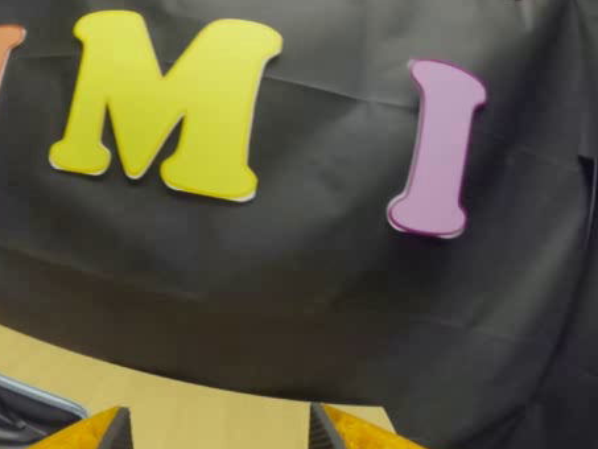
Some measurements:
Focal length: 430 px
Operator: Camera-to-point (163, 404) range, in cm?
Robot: 65.2
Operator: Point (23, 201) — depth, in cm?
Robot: 69.2
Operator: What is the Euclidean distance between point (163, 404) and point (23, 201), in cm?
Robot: 50.0
